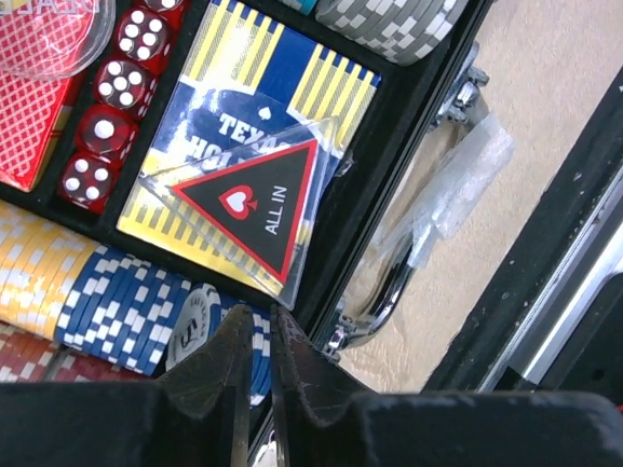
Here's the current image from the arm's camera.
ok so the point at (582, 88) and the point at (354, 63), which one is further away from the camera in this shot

the point at (582, 88)

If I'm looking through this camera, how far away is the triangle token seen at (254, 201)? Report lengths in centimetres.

16.3 cm

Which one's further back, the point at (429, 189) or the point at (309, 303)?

the point at (429, 189)

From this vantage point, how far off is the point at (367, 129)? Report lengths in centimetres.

17.7 cm

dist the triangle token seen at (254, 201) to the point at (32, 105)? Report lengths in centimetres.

8.3 cm

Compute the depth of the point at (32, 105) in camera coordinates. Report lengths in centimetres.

15.3 cm

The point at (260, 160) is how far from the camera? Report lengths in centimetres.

16.1 cm

